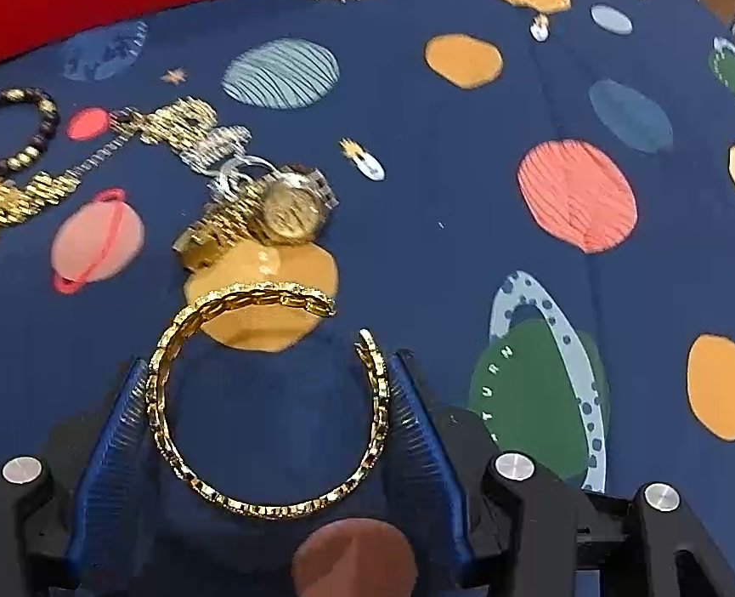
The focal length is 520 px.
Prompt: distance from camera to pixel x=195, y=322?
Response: 13.5 cm or so.

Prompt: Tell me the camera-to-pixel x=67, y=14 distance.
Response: Approximately 21.5 cm.

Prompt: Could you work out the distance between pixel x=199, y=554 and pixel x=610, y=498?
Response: The distance is about 9.8 cm.

